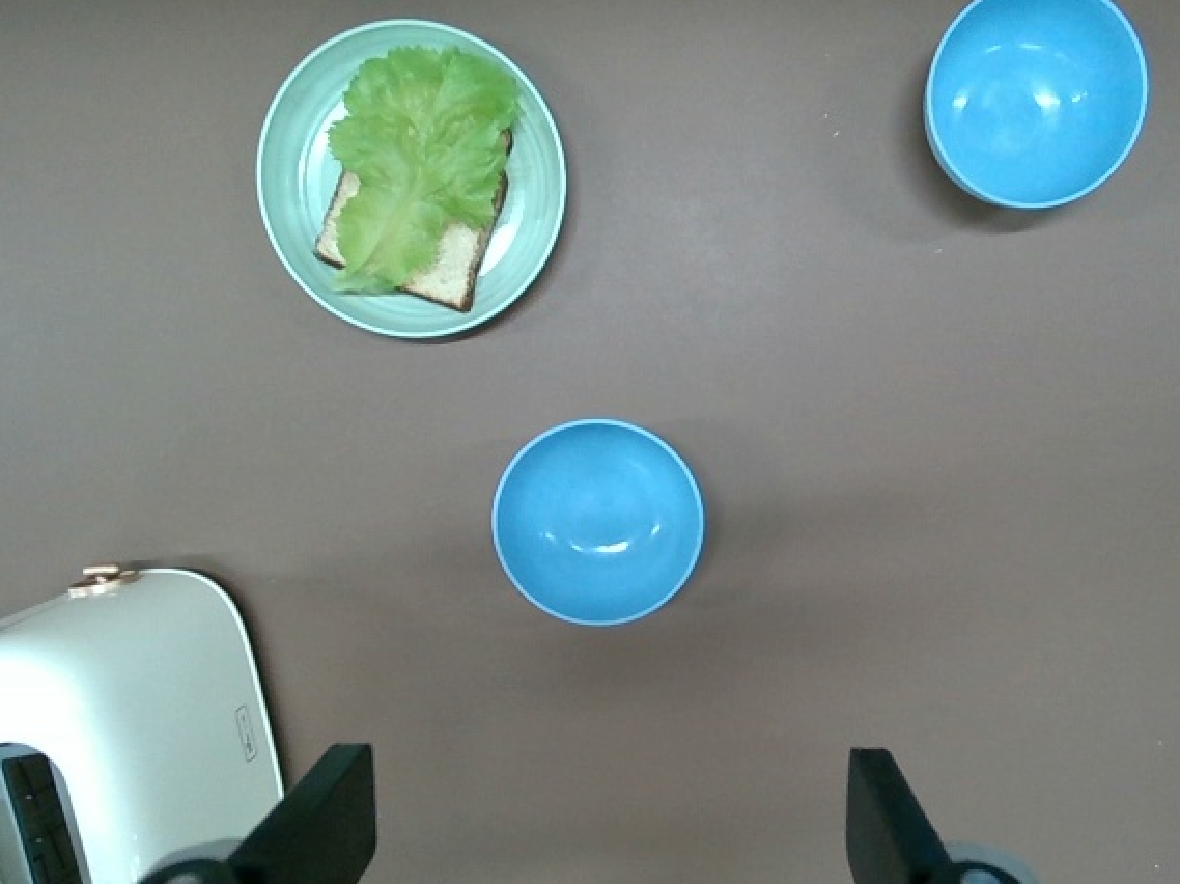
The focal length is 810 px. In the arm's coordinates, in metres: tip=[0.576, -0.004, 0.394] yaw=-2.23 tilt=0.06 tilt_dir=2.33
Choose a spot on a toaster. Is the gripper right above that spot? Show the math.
Toaster: at (135, 754)
Going straight down, the gripper lands at: (656, 469)
Error right in the picture ~ -0.286 m
Error up in the picture ~ -0.132 m
Picture right, in the arm's axes = (cos(yaw), sin(yaw)) = (cos(-2.23), sin(-2.23)) = (-0.612, -0.790)
Picture up, in the arm's axes = (-sin(yaw), cos(yaw)) = (0.790, -0.612)
Move = error right * picture right + error up * picture up = -0.286 * (-0.612, -0.790) + (-0.132) * (0.790, -0.612) = (0.071, 0.307) m
Goal = tip + move = (0.576, -0.004) + (0.071, 0.307) = (0.647, 0.303) m
Length of the move = sqrt(0.071**2 + 0.307**2) = 0.315 m
Lined up (within 0.02 m)? 0.315 >= 0.02, so no
